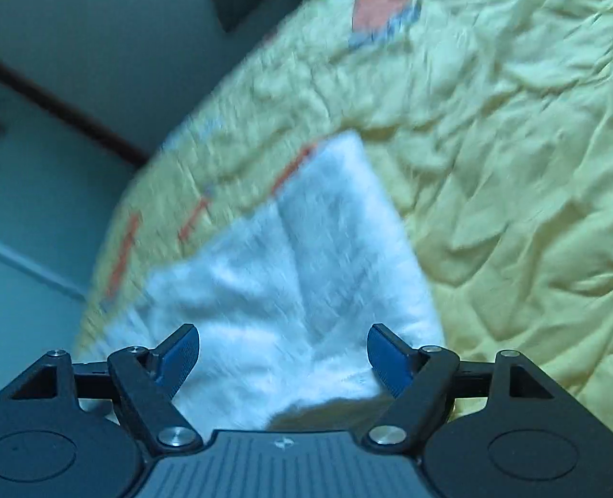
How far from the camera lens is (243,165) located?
398 mm

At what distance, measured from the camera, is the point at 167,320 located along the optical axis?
33.6 centimetres

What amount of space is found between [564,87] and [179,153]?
0.622 m

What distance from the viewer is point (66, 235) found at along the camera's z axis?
103.8 cm

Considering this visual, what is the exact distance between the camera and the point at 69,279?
0.964 metres

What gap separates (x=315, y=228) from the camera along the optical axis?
240 millimetres

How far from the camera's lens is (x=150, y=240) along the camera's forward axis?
1.676 feet

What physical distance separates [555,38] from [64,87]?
1.712 m

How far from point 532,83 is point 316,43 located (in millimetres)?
333

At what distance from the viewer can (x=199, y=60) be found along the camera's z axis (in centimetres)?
126.6

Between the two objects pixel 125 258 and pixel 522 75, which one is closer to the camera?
pixel 522 75

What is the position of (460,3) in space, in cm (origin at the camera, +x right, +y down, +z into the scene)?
(14.9, -23.0, 25.8)

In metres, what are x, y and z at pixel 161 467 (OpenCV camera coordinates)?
(-0.023, 0.036, 0.048)

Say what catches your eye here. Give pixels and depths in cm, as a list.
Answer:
- yellow bedspread (527,117): 17.2 cm
- towel (311,271): 23.4 cm

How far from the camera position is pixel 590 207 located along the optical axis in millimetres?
129

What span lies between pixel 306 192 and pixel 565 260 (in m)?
0.174

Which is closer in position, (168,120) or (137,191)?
(137,191)
